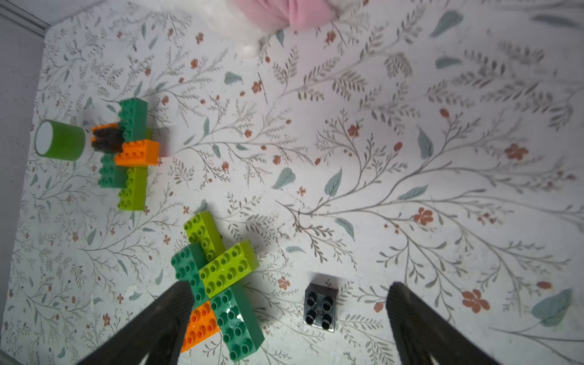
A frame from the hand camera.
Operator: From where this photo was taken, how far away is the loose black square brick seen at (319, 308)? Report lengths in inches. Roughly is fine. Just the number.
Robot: 8
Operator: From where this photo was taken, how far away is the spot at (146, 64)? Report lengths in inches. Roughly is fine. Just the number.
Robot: 15
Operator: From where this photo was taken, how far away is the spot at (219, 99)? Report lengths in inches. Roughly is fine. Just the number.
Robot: 12
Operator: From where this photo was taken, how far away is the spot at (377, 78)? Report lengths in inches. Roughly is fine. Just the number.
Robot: 9
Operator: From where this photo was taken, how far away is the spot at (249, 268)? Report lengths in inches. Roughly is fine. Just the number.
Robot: 9
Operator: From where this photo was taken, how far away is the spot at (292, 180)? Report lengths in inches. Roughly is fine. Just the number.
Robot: 10
